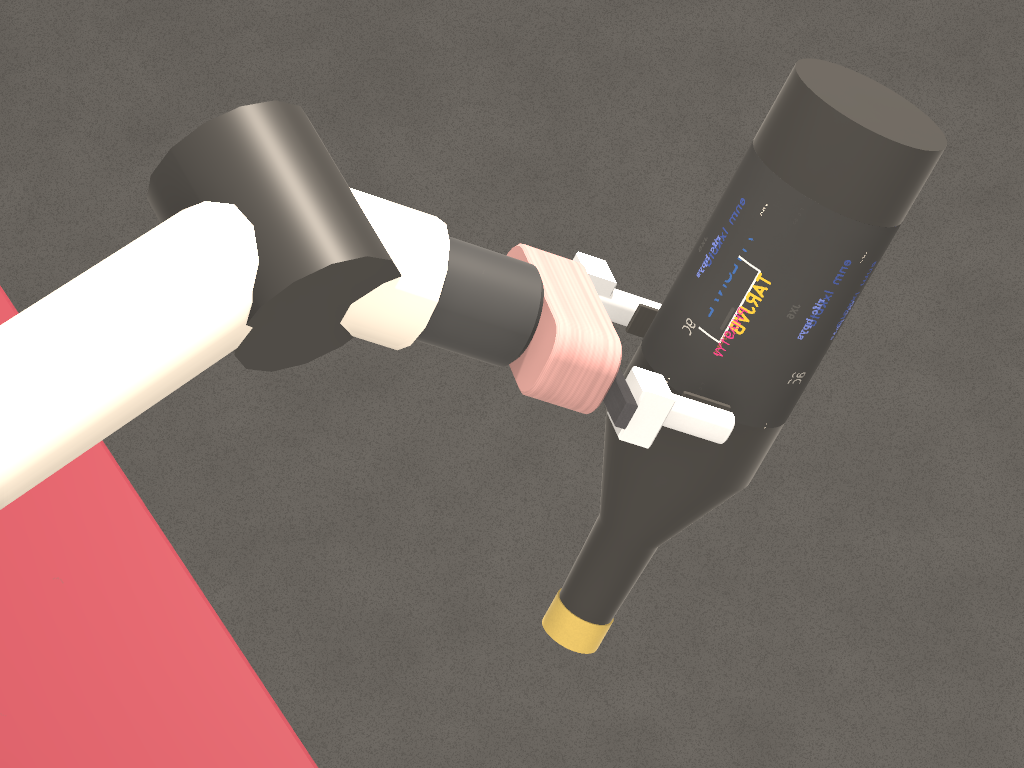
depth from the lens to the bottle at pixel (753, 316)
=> Roughly 1.35 m
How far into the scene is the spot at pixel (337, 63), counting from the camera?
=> Roughly 2.78 m
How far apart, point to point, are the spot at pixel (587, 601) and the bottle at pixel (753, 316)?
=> Roughly 0.18 m
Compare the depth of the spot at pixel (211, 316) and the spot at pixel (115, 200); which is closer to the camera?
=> The spot at pixel (211, 316)
